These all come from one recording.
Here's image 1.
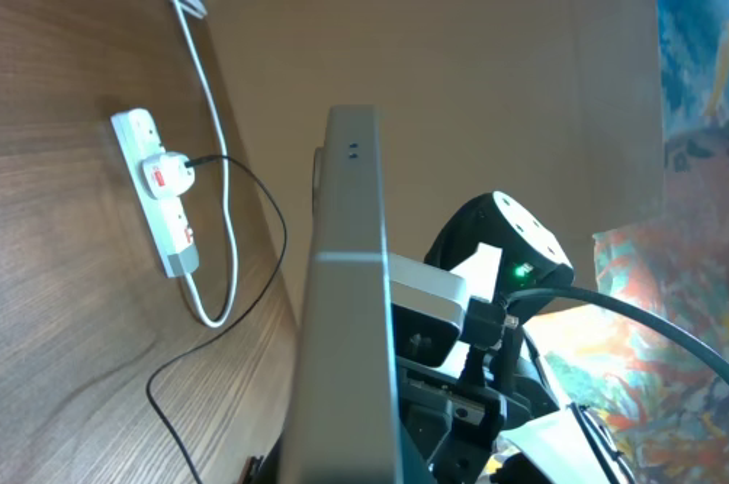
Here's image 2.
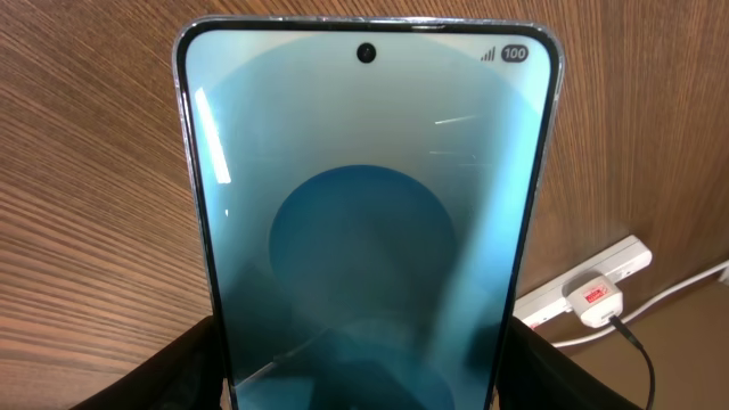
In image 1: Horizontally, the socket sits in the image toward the left.
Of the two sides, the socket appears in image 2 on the right.
